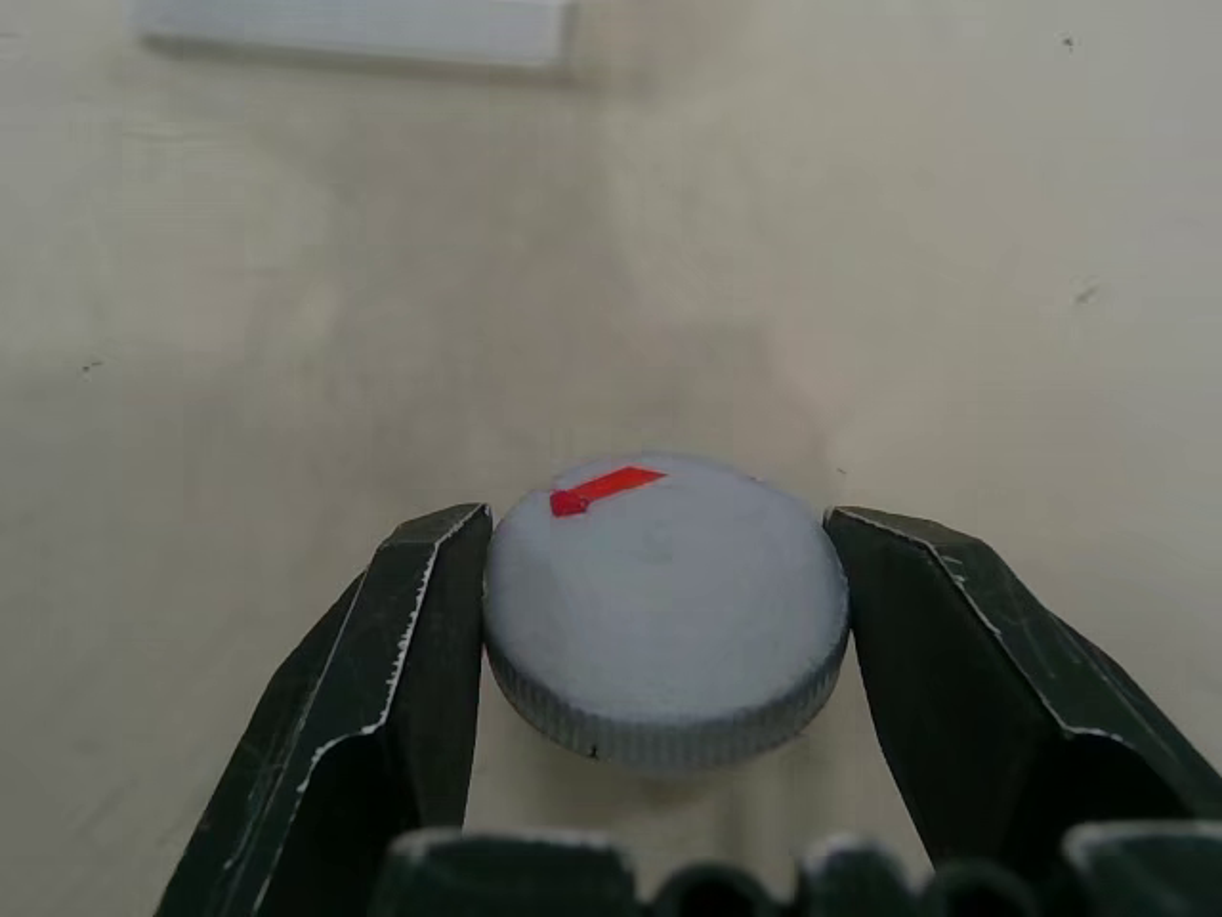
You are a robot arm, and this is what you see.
What's the actual width across the round grey lid? In mm, please. Return JSON.
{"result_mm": 44}

